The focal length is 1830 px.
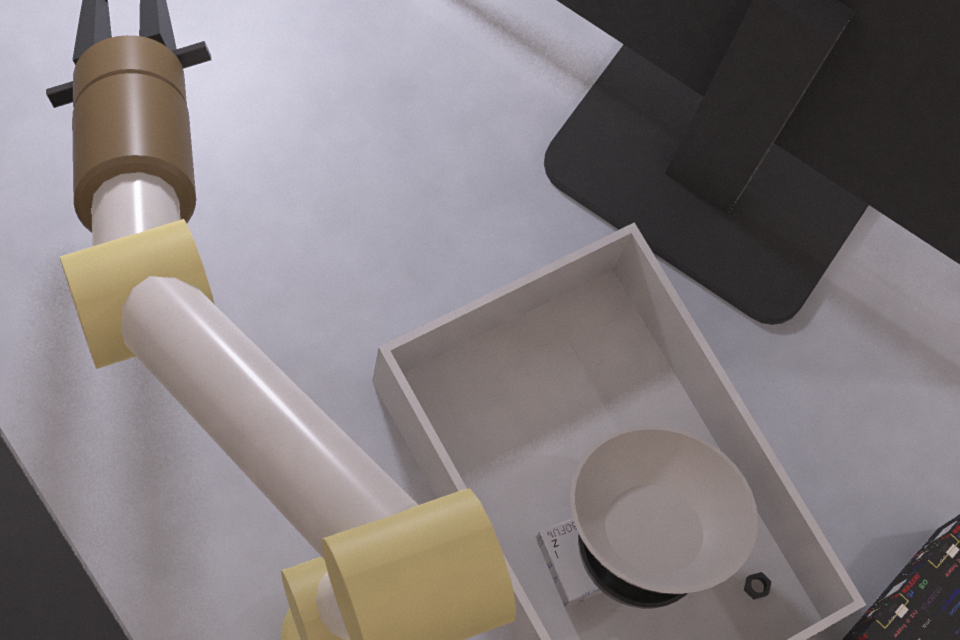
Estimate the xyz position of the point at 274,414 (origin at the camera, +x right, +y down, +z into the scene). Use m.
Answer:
(-0.095, 0.044, 0.849)

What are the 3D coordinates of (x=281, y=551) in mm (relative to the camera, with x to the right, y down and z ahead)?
(-134, 156, 1237)

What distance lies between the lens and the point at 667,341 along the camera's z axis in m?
1.292

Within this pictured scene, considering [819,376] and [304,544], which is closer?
[304,544]

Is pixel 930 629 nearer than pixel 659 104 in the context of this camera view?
Yes

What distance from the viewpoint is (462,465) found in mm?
1268

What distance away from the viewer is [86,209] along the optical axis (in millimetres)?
1007

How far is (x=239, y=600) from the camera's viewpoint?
4.011 ft

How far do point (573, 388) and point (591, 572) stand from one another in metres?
0.157

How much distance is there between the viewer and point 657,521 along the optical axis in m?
1.214

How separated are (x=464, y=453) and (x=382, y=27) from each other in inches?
13.22

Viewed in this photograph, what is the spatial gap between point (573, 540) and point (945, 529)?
10.06 inches

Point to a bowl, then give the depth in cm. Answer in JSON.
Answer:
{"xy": [663, 509], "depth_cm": 122.0}

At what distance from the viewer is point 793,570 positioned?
1.268 metres

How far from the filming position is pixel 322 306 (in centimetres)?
129.8

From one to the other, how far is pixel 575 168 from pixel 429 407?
8.36 inches

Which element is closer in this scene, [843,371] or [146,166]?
[146,166]

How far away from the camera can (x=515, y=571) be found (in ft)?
4.091
